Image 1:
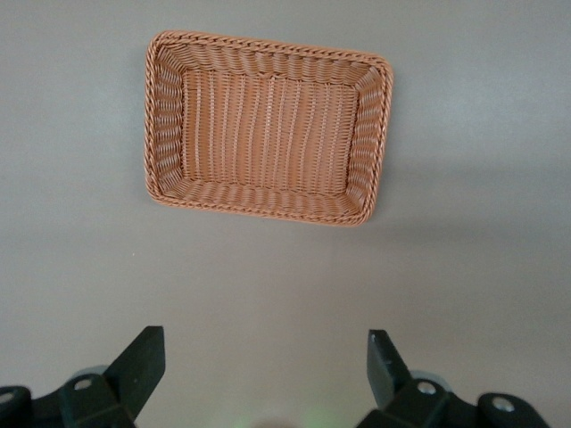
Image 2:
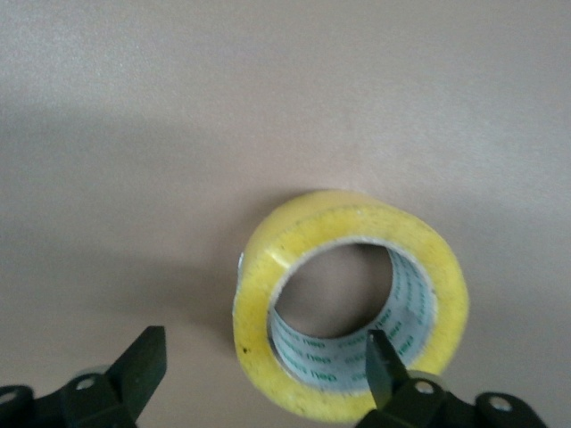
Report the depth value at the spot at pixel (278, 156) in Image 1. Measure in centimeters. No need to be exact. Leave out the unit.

56

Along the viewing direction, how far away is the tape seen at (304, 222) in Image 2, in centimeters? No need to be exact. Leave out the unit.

14

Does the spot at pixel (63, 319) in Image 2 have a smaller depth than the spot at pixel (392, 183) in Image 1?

Yes.

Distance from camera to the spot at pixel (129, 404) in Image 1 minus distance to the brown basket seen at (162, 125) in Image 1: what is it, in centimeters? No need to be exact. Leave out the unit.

-39

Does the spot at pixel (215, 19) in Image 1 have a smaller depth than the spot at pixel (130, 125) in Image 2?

No.

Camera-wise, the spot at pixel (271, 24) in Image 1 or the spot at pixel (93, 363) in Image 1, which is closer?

spot at pixel (271, 24) in Image 1

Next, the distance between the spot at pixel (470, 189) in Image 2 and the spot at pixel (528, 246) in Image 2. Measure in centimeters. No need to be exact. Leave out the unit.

5

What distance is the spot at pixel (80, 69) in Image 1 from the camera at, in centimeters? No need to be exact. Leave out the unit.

54

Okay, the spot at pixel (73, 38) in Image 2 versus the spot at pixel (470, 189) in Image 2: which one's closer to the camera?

spot at pixel (73, 38) in Image 2

